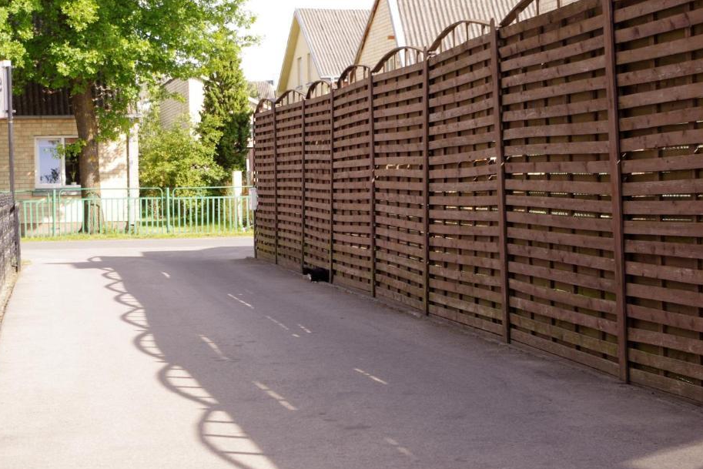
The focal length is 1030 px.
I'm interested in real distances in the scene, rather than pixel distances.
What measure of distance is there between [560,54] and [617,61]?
837 mm

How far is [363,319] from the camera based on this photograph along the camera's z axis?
36.3 ft

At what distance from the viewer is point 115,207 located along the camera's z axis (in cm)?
3346

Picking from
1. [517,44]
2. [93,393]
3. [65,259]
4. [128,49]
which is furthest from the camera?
[128,49]

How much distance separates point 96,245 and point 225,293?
13.7m

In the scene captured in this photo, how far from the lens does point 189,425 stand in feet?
20.3

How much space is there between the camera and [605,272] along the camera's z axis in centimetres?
734

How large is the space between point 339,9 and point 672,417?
44.0 m

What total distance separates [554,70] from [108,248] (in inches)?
745

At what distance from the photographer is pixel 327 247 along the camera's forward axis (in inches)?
587

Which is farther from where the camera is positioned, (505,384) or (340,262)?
(340,262)

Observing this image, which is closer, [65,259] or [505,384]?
[505,384]

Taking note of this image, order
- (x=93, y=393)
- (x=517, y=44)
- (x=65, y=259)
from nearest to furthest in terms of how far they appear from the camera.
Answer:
(x=93, y=393) → (x=517, y=44) → (x=65, y=259)

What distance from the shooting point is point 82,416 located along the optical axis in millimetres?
6528

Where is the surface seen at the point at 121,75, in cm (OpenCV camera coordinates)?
(-666, -459, 2982)

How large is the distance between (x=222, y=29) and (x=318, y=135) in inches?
720

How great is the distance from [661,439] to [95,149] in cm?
2859

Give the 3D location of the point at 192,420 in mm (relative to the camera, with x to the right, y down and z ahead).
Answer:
(-978, 1143, 6324)

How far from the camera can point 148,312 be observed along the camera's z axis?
11904 mm

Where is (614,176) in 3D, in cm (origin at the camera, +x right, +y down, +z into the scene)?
(178, -39, 702)

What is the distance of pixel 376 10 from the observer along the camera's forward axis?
36.2 m

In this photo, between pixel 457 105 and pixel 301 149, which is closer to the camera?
pixel 457 105

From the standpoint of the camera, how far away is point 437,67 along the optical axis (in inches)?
411
